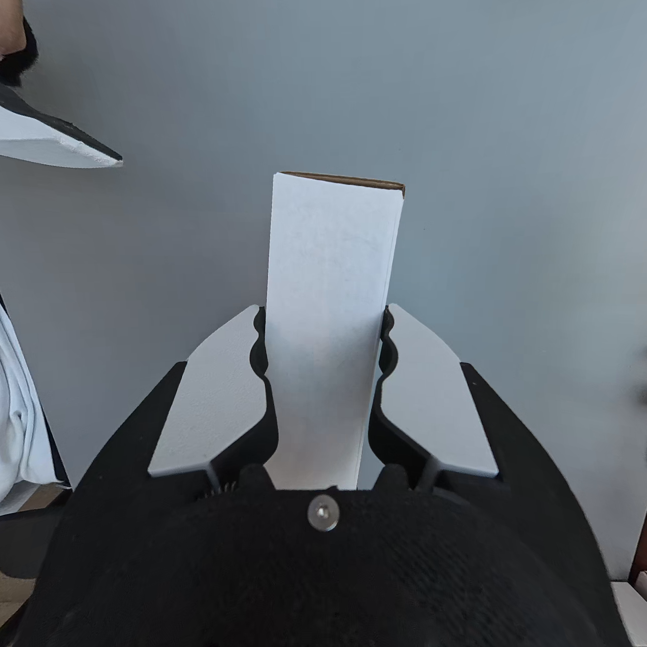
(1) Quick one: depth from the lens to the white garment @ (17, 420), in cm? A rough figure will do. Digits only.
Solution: 29
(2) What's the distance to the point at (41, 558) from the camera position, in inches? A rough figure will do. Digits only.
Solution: 13
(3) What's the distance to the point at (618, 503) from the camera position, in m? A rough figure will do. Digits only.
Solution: 0.28
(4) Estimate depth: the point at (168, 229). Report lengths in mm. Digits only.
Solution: 212
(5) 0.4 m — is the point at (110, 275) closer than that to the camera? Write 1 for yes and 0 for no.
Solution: 1
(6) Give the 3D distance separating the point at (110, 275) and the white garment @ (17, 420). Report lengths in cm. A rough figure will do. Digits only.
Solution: 22
